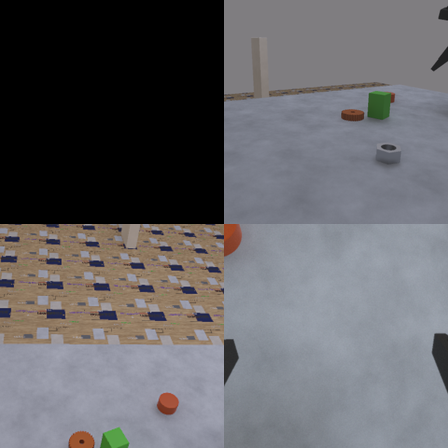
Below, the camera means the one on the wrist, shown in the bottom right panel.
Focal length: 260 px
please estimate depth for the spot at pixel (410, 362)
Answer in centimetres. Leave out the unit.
23.5
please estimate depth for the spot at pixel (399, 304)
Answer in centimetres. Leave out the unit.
24.1
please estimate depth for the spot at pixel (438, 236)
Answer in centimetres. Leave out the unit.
25.9
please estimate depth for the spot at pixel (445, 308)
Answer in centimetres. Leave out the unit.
24.9
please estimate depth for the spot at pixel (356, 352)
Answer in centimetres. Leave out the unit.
22.7
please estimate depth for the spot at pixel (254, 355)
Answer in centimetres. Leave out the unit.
21.2
